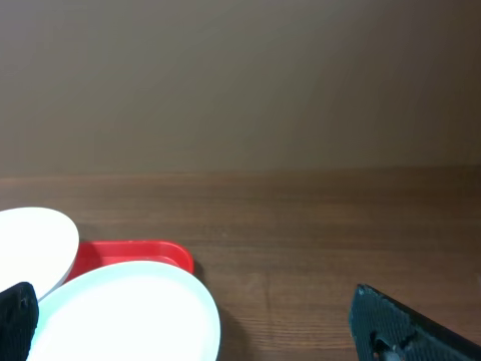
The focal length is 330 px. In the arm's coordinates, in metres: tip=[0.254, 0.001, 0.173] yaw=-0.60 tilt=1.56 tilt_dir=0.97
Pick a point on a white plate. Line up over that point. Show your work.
White plate: pixel (12, 247)
Spot straight below the gripper: below the image
Offset right in the image ≈ -0.237 m
Offset up in the image ≈ 0.260 m
Image right, in the arm's axes = (cos(yaw), sin(yaw)) = (cos(-0.60), sin(-0.60)) = (0.825, -0.565)
Image up, in the arm's axes = (-sin(yaw), cos(yaw)) = (0.565, 0.825)
Move = offset right · image right + offset up · image up = -0.237 · (0.825, -0.565) + 0.260 · (0.565, 0.825) = (-0.049, 0.348) m
Goal = tip + move = (0.254, 0.001) + (-0.049, 0.348) = (0.205, 0.349) m
Length of the move = √((-0.049)² + 0.348²) = 0.351 m
Already lined up (within 0.02 m)? 0.351 ≥ 0.02, so no
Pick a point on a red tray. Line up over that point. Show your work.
Red tray: pixel (99, 254)
Spot straight below the gripper: below the image
Offset right in the image ≈ -0.125 m
Offset up in the image ≈ 0.252 m
Image right, in the arm's axes = (cos(yaw), sin(yaw)) = (cos(-0.60), sin(-0.60)) = (0.825, -0.565)
Image up, in the arm's axes = (-sin(yaw), cos(yaw)) = (0.565, 0.825)
Move = offset right · image right + offset up · image up = -0.125 · (0.825, -0.565) + 0.252 · (0.565, 0.825) = (0.039, 0.279) m
Goal = tip + move = (0.254, 0.001) + (0.039, 0.279) = (0.293, 0.280) m
Length of the move = √(0.039² + 0.279²) = 0.282 m
Already lined up (within 0.02 m)? 0.282 ≥ 0.02, so no
